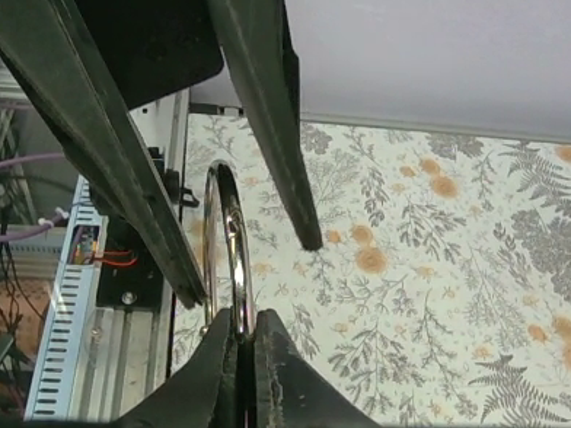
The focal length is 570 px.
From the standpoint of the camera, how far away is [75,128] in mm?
133

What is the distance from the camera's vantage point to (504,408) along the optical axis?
1.984 ft

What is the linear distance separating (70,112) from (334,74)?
78.3 centimetres

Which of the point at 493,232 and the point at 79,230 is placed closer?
the point at 79,230

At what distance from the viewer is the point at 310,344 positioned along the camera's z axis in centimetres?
61.5

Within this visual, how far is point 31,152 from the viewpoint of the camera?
74.1cm

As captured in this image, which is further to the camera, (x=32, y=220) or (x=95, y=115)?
(x=32, y=220)

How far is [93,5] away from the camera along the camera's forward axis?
158 millimetres

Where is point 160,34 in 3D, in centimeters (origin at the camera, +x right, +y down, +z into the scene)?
(-3.8, -5.4, 17.4)

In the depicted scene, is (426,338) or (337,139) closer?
(426,338)

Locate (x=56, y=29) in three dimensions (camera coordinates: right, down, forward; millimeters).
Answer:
(-52, -42, 128)

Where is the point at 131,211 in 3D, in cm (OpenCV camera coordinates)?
(-3.8, 0.0, 13.8)

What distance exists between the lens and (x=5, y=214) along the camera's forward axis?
66.7cm

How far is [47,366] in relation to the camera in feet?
1.805

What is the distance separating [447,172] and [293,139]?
72.5cm

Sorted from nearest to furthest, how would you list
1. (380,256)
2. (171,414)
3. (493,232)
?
(171,414), (380,256), (493,232)

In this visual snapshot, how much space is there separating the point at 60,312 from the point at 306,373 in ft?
1.825

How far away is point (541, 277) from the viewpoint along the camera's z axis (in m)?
0.731

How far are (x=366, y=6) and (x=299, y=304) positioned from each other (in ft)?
1.401

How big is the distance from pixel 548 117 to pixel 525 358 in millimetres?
478

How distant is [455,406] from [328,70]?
516 mm

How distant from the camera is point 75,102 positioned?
132 mm

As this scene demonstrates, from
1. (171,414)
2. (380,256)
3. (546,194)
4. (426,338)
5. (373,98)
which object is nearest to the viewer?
(171,414)
